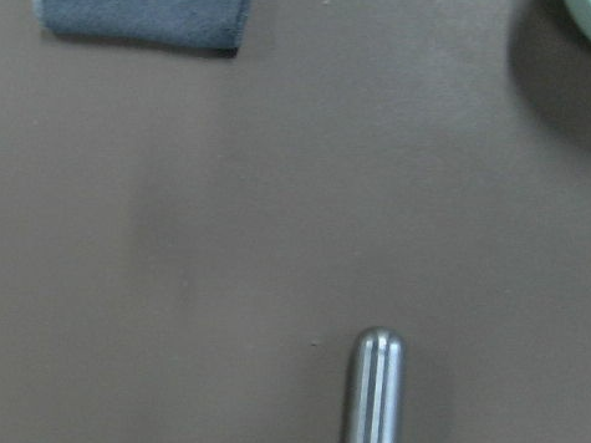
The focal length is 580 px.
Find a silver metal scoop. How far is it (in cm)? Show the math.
Position in the image: (371, 438)
Endpoints: (346, 435), (396, 440)
Size in pixels = √((396 − 346)² + (440 − 435)²) = 50 px
True size ≈ 2.2 cm
Depth = focal length × true size ÷ size in pixels = 580 × 2.2 ÷ 50 = 25.5 cm
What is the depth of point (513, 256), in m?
0.28
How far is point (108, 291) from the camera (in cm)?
31.6
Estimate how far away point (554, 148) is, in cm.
27.8
